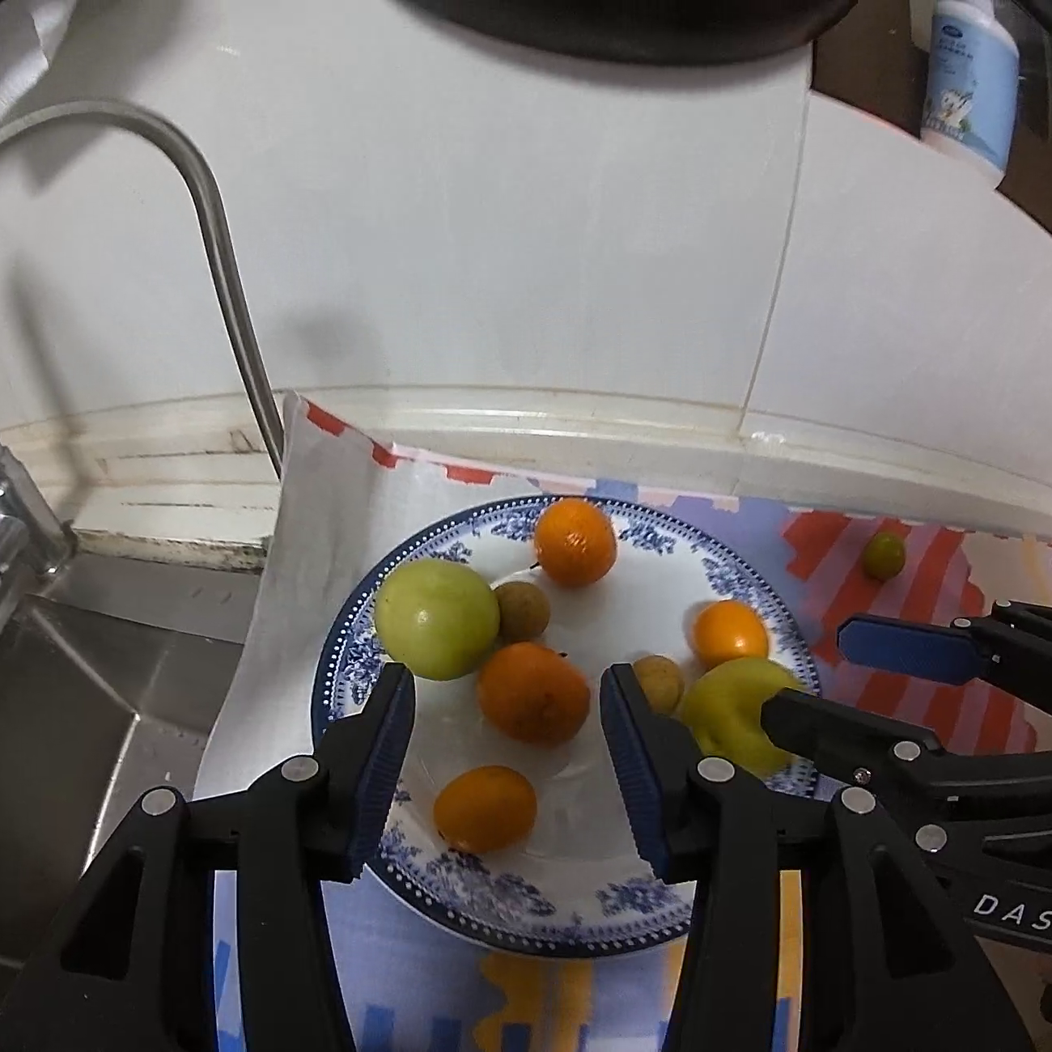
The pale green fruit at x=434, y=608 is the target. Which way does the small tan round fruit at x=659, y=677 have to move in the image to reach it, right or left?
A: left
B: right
A
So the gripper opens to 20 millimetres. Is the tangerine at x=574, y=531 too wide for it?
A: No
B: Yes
B
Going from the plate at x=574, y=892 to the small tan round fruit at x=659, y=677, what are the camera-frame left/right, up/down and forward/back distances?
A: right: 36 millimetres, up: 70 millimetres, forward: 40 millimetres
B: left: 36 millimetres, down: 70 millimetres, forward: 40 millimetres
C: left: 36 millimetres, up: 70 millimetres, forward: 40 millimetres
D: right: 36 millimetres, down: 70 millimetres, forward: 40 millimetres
A
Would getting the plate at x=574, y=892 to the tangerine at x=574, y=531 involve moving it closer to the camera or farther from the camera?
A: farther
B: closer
A
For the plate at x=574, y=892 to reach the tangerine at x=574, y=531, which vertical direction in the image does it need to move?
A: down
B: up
B
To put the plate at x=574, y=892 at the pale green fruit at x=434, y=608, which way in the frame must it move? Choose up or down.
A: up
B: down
A
